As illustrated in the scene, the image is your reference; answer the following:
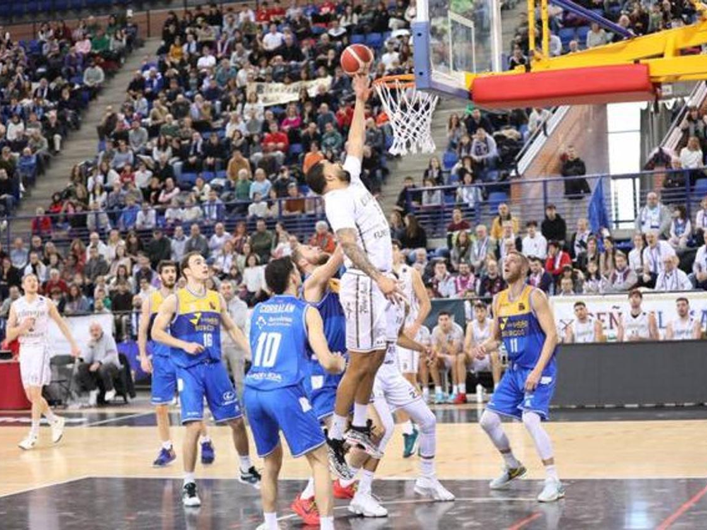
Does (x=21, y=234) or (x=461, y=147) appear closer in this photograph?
(x=461, y=147)

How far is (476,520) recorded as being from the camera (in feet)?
32.2

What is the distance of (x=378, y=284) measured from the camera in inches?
369

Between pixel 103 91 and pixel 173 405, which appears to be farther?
pixel 103 91

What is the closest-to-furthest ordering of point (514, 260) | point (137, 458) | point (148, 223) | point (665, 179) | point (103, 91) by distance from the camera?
point (514, 260), point (137, 458), point (665, 179), point (148, 223), point (103, 91)

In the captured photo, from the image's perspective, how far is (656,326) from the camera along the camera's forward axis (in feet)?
62.9

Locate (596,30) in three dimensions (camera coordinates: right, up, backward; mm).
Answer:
(4513, 4360, -24700)

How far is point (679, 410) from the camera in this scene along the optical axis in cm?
1790

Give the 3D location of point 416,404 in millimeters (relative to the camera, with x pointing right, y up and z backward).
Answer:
(518, -1153, -10949)

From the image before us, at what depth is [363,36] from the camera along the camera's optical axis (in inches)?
1181

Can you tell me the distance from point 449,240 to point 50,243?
8.85 m

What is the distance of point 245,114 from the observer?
29205 mm

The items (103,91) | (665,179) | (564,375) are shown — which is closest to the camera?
(564,375)

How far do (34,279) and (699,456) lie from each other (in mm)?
8372

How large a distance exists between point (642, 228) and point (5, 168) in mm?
16365

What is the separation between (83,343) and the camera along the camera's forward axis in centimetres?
2297

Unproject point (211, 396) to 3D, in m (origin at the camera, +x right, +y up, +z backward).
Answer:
(-1.29, -1.19, -11.98)

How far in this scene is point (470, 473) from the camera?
492 inches

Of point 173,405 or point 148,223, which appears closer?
point 173,405

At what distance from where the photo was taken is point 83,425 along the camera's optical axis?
1923 cm

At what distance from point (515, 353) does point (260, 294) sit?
10454mm

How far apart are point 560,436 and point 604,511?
523 centimetres

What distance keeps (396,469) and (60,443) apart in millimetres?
5596
